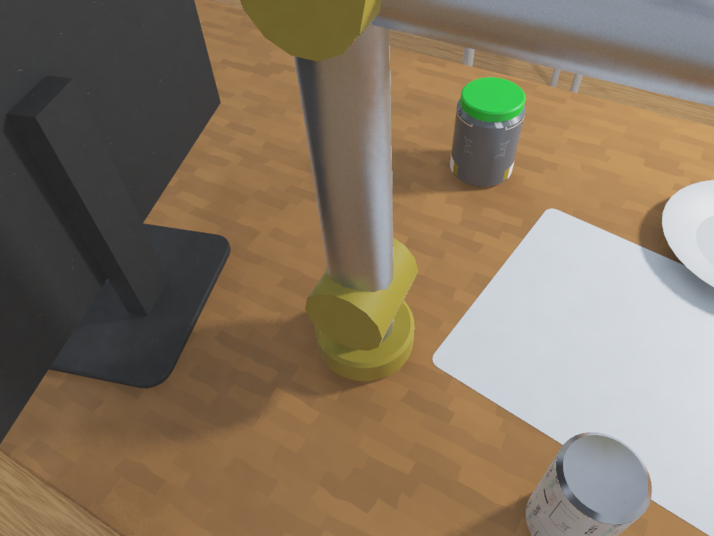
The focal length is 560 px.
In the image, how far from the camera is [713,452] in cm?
53.0

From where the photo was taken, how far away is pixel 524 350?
23.90 inches

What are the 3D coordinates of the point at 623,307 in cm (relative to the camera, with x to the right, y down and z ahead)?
(30.3, 4.5, 63.8)

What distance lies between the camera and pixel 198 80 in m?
0.73

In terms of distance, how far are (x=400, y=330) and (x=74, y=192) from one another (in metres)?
0.34

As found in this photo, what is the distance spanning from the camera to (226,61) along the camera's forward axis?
1.01 m

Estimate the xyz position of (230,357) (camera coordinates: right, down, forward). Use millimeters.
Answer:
(-139, 98, 615)

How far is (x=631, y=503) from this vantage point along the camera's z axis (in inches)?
15.28

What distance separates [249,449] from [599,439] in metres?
0.32

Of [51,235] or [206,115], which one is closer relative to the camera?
[51,235]

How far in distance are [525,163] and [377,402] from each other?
16.75 inches

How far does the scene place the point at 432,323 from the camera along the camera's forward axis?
0.63 meters

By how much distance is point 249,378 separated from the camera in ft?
1.96

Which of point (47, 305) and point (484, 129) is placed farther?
point (484, 129)

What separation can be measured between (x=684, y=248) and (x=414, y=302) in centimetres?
33.1

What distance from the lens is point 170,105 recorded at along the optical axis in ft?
2.21

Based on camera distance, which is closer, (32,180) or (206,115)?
(32,180)
